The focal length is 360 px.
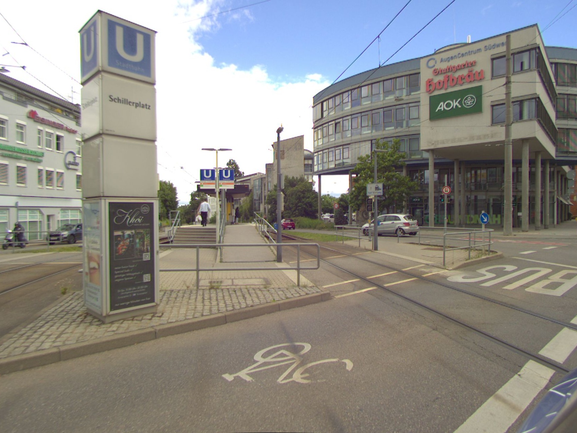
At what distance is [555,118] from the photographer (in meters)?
33.7

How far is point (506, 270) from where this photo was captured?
9442mm

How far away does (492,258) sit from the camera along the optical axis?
11.8m

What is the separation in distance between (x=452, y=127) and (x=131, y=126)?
99.5ft

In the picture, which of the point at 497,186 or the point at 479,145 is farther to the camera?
the point at 497,186

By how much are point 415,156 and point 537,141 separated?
43.6 ft

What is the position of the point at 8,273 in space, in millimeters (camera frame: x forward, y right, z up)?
(8670, -6985, -1368)

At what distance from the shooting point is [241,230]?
20676 millimetres

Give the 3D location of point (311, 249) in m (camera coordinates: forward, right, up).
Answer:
(15.90, 1.02, -1.39)

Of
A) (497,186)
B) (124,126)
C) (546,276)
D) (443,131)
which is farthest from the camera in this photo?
(497,186)

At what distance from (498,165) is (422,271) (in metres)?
39.1

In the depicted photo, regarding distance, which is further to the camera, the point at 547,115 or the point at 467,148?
the point at 467,148

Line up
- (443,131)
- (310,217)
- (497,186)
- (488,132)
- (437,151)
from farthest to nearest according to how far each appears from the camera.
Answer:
(310,217)
(497,186)
(437,151)
(443,131)
(488,132)

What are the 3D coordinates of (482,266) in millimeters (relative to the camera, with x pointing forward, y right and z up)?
(10389, 5482, -1360)

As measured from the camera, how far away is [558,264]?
1058 cm

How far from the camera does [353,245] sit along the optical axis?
57.1 feet

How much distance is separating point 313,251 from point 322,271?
206 inches

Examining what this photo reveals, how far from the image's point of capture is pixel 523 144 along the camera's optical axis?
30712 millimetres

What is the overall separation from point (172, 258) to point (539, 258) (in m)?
12.1

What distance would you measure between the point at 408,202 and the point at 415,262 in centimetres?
3202

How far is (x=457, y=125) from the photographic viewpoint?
2975cm

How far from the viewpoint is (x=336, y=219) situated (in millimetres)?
38047

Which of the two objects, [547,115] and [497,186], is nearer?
[547,115]
